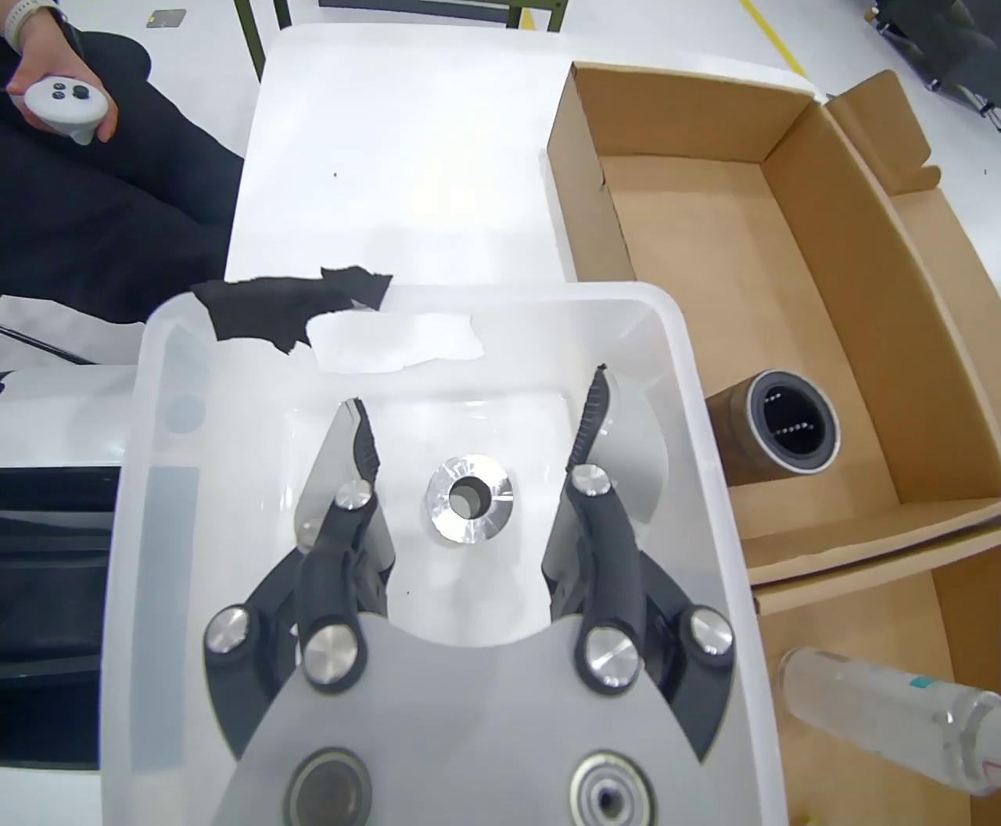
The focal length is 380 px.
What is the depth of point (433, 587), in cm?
19.5
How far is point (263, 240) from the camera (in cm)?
25.1
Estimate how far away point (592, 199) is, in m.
0.226
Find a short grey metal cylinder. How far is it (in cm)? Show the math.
Location: (783, 434)
Edge pixels: (762, 372), (788, 476)
Apparent span = sqrt((788 - 762)**2 + (476 - 372)**2) = 107 px
Real span ~ 4.9 cm
Depth = focal length * real span / apparent span = 380 * 4.9 / 107 = 17.4 cm
